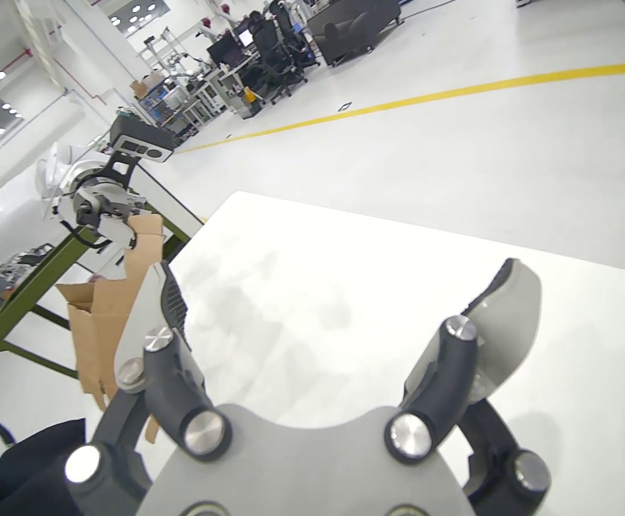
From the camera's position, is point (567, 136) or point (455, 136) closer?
point (567, 136)

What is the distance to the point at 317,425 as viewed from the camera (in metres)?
0.278

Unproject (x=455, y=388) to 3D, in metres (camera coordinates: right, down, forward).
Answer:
(0.034, 0.031, 0.064)

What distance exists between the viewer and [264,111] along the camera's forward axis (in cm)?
286.4

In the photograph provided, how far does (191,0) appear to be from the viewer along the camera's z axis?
4.257 metres

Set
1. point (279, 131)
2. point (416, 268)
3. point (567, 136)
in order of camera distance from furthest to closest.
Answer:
point (279, 131), point (567, 136), point (416, 268)

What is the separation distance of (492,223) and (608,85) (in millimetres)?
861

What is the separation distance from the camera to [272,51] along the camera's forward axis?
2325 millimetres

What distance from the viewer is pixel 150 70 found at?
366.8 cm

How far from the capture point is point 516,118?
1.106 meters

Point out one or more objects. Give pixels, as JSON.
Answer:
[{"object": "carton", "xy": [108, 310]}]

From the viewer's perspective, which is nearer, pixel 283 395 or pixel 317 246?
pixel 283 395

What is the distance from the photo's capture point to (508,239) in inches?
33.61

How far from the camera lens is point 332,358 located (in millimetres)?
314

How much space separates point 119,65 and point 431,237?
503.4cm

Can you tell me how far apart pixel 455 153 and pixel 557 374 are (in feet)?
4.062

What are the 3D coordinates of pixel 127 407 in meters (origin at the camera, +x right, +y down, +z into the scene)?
(-0.051, 0.041, 0.075)

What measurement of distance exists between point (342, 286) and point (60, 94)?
6243 mm
